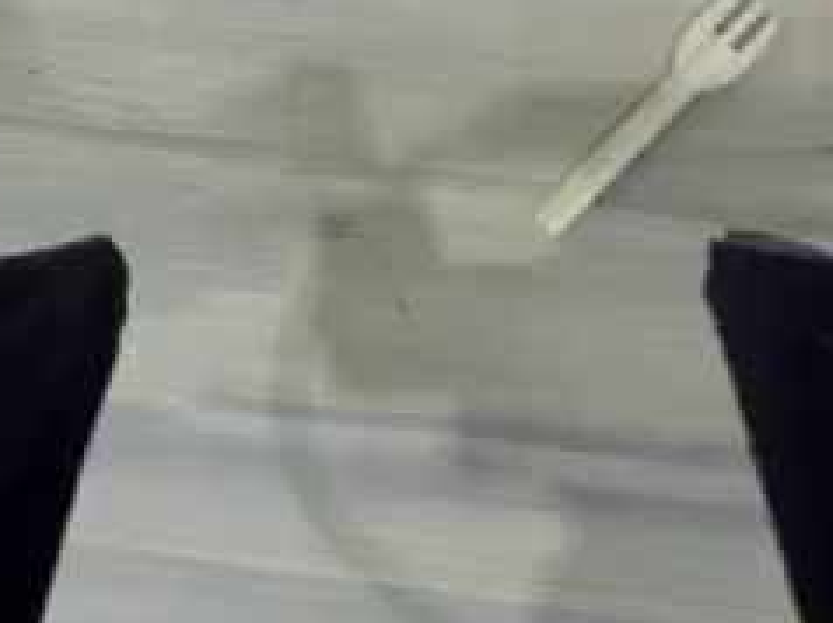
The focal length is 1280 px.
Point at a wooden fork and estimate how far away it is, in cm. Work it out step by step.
Location: (729, 29)
Edges: (540, 222), (758, 4)
Apparent span = √((758 - 540)² + (222 - 4)²) = 308 px
True span ≈ 11.0 cm
Distance = focal length · true span / apparent span = 1280 · 11.0 / 308 = 45.7 cm
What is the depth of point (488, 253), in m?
0.46
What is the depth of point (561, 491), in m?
0.46
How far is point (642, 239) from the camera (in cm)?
46.2
